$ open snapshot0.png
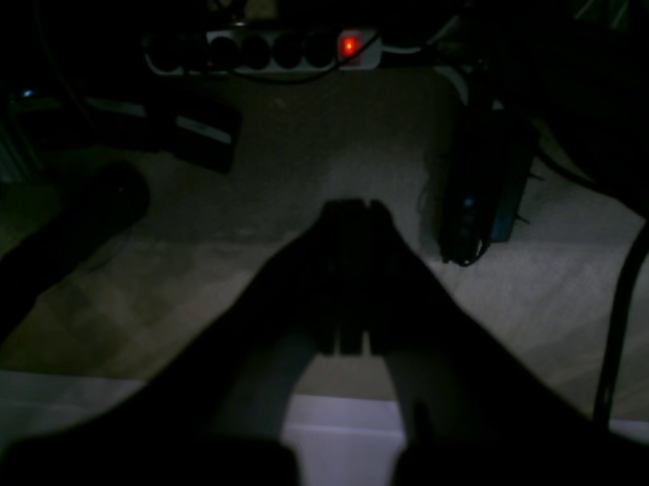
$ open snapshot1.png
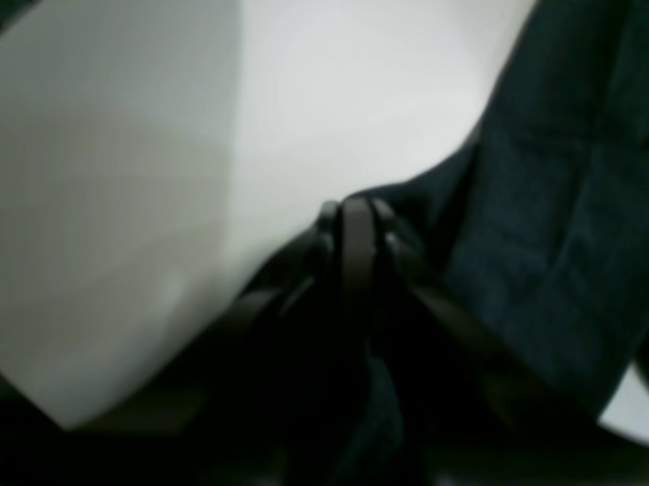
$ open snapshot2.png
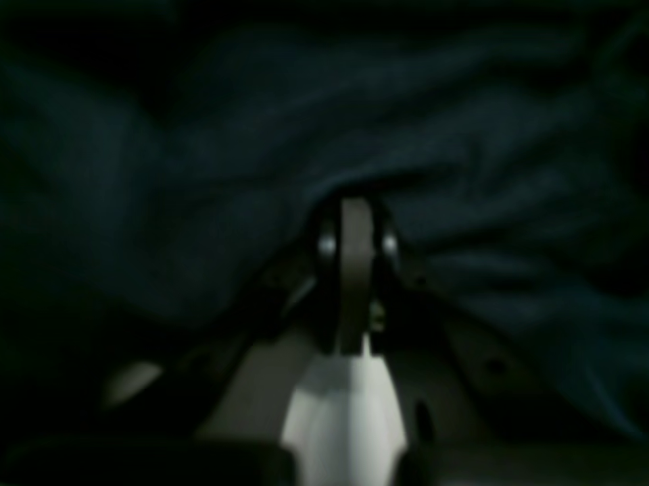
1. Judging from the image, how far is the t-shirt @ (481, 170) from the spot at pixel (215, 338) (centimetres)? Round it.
about 12cm
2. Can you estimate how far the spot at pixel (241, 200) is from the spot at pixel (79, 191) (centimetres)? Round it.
about 5cm
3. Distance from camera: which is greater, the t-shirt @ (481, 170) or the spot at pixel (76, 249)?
the t-shirt @ (481, 170)
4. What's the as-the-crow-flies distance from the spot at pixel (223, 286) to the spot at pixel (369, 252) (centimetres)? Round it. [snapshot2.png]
about 5cm
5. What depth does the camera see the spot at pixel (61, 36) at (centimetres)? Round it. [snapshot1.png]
about 14cm
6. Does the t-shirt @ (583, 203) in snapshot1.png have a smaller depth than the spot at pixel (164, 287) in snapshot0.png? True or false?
true
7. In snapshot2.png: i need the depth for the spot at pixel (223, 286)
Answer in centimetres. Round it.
about 12cm
